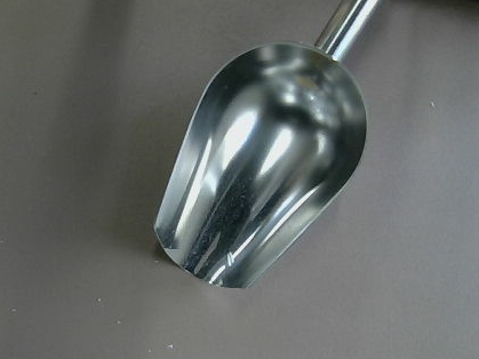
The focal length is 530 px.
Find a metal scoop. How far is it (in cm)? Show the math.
Location: (272, 148)
Endpoints: (204, 93), (362, 153)
Apparent span = sqrt((362 - 204)^2 + (153 - 93)^2) = 169 px
Real span: about 9.5 cm
Distance from the camera = focal length * real span / apparent span = 530 * 9.5 / 169 = 29.8 cm
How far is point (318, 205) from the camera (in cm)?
30.6
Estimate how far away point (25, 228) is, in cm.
33.6
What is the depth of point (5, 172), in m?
0.34
